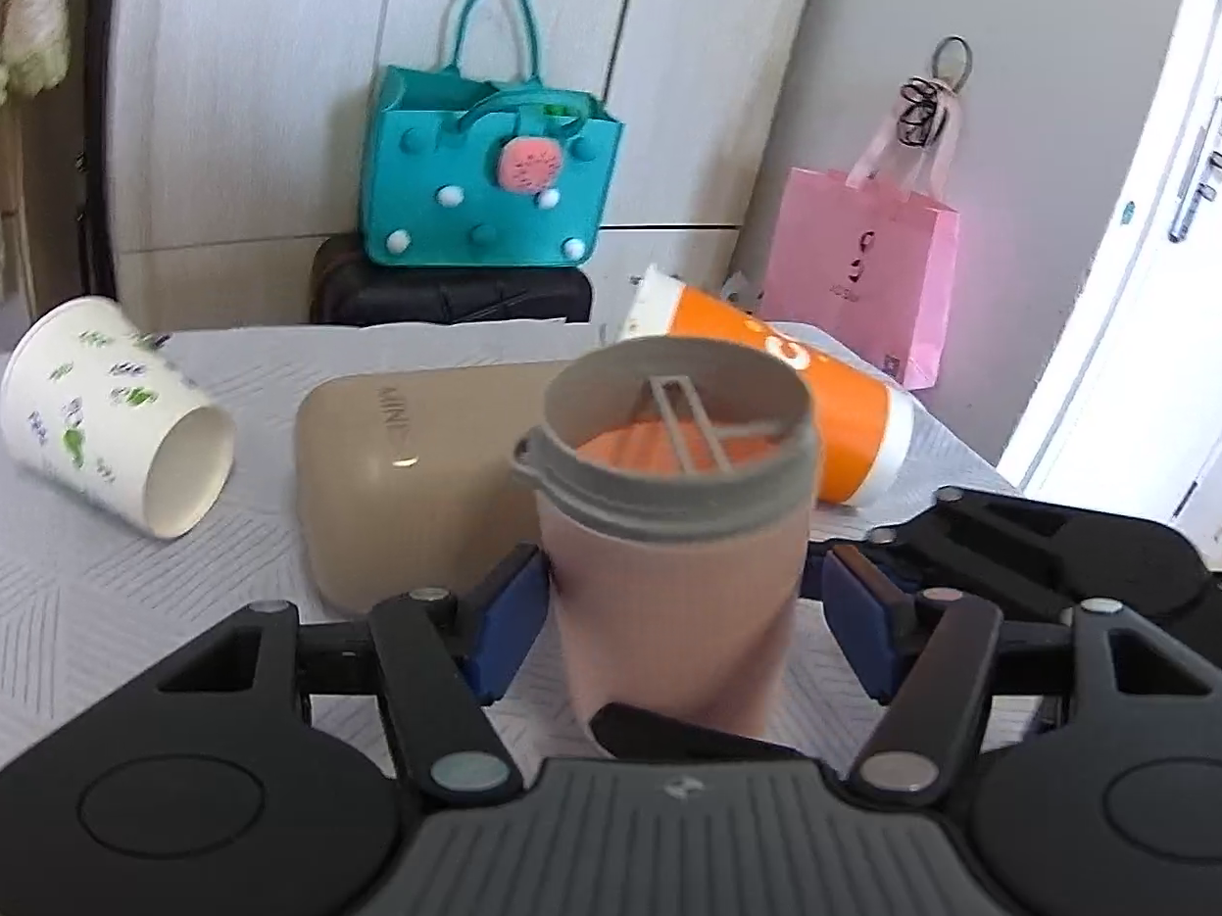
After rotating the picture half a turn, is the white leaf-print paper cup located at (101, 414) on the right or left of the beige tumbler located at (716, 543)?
Right.

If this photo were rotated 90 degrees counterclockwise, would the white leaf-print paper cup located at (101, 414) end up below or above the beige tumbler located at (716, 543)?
Below.

